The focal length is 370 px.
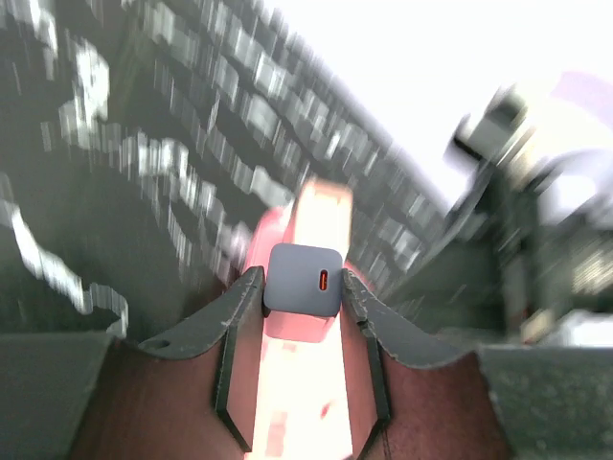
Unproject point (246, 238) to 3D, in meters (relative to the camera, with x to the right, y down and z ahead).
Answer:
(-0.041, 0.003, 0.251)

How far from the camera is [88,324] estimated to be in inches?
6.74

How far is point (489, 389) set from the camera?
35mm

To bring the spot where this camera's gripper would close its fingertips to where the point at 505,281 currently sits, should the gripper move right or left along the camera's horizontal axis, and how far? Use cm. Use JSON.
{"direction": "right", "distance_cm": 10.0}

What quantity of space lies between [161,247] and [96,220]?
36mm

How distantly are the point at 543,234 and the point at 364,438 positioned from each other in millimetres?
165

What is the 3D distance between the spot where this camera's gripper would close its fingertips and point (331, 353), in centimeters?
5.9

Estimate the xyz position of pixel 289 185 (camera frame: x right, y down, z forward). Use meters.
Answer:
(-0.015, -0.039, 0.303)

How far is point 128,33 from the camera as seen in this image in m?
0.27

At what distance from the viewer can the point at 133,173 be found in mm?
221

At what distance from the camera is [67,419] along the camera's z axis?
3.2 centimetres

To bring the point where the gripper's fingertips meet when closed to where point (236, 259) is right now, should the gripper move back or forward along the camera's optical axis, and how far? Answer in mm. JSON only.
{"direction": "forward", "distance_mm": 89}

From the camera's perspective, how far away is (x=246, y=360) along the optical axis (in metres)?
0.10

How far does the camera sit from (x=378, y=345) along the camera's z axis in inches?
3.01

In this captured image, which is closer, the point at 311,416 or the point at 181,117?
the point at 311,416

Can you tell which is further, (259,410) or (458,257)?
(458,257)

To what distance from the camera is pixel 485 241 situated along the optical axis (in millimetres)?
201

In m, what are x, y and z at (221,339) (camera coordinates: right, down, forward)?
(-0.018, 0.022, 0.079)

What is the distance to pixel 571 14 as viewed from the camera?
0.35 meters

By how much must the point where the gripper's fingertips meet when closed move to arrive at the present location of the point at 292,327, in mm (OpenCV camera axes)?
(-4, 18, 1)

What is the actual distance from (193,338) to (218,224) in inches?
6.68

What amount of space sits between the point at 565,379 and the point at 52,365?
4.5 centimetres

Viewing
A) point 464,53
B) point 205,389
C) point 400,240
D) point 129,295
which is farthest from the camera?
point 464,53

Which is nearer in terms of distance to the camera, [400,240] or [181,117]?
[181,117]

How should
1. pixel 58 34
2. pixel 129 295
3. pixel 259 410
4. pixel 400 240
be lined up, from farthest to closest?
pixel 400 240, pixel 58 34, pixel 129 295, pixel 259 410

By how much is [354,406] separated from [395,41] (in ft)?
1.39

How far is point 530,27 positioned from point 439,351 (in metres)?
0.42
